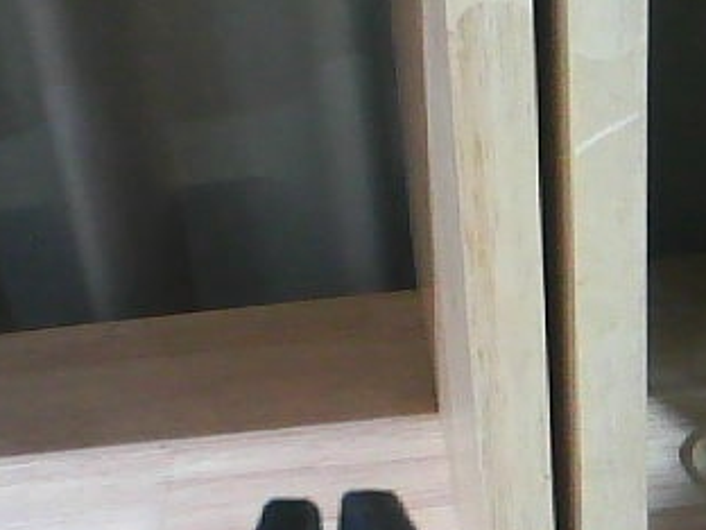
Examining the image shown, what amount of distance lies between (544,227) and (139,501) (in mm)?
234

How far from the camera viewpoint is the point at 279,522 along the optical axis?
108 mm

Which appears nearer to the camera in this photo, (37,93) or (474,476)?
(474,476)

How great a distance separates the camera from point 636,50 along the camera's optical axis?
0.782 feet

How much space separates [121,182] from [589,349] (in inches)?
16.77

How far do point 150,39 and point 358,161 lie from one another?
0.134 metres

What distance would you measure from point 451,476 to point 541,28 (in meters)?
0.215

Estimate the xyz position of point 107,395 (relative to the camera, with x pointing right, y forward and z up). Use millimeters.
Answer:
(-113, 515, -60)

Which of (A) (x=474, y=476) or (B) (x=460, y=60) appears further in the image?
(A) (x=474, y=476)

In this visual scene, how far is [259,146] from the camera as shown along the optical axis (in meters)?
0.639

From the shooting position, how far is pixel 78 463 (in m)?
0.463

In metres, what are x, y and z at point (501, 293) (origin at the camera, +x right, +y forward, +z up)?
(0.034, 0.254, -0.007)

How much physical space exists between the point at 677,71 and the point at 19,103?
360 millimetres

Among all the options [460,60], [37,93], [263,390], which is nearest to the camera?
[460,60]

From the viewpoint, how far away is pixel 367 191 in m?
0.646

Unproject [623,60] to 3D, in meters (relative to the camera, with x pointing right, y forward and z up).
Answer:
(0.057, 0.240, 0.043)

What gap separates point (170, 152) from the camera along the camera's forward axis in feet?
2.095

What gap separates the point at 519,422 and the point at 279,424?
22.3 centimetres

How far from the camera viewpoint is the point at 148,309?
25.96 inches

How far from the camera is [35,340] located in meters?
0.582

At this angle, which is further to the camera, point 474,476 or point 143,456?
point 143,456

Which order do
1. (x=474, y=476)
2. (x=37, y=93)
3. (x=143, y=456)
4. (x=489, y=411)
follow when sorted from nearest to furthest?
(x=489, y=411) < (x=474, y=476) < (x=143, y=456) < (x=37, y=93)

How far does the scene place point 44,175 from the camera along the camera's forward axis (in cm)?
64.1
